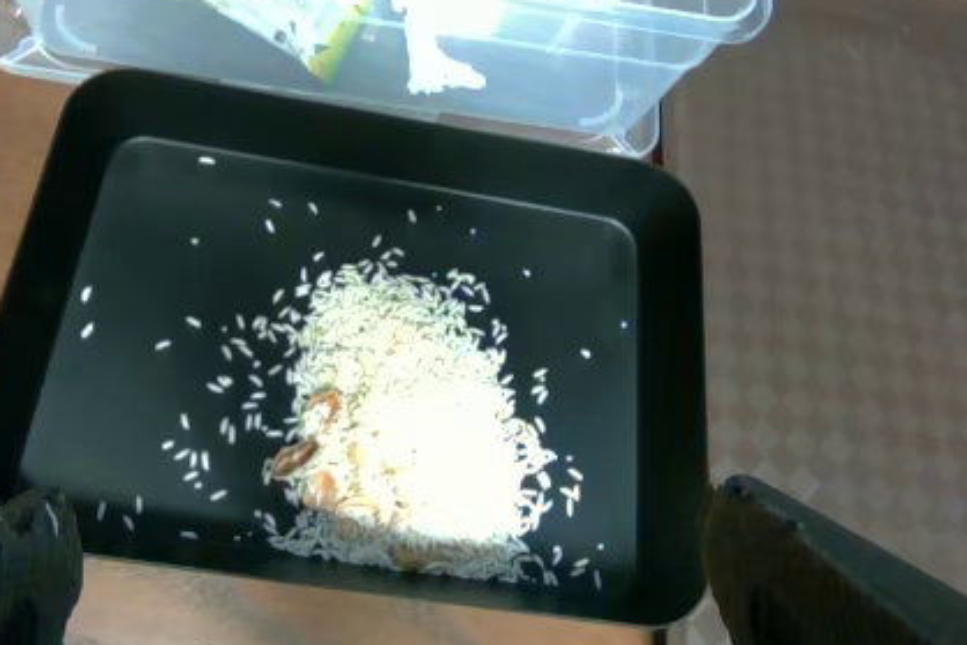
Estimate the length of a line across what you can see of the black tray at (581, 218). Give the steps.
Actual size ~ 27.3 cm
Edge pixels: (5, 293), (705, 415)
Apparent size = sqrt((705 - 5)**2 + (415 - 293)**2) = 711 px
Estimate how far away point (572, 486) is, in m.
0.311
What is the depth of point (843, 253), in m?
0.371
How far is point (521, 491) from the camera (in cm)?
30.7
